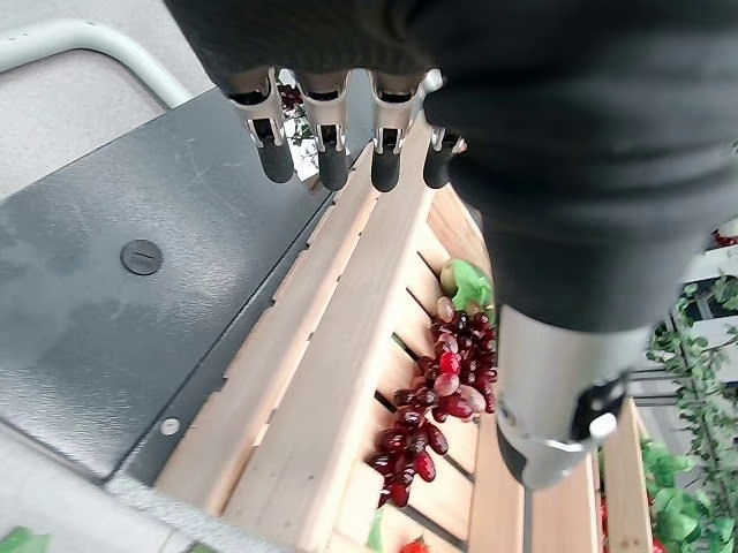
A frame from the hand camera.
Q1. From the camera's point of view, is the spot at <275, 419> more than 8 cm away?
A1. Yes.

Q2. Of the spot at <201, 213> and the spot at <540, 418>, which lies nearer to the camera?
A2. spot at <540, 418>

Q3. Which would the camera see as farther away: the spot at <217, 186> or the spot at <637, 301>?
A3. spot at <217, 186>

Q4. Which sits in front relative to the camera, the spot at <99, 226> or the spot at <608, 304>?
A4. spot at <608, 304>

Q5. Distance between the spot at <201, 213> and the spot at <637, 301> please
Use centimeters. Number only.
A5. 28.9

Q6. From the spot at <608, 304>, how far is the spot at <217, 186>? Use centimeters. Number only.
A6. 30.2

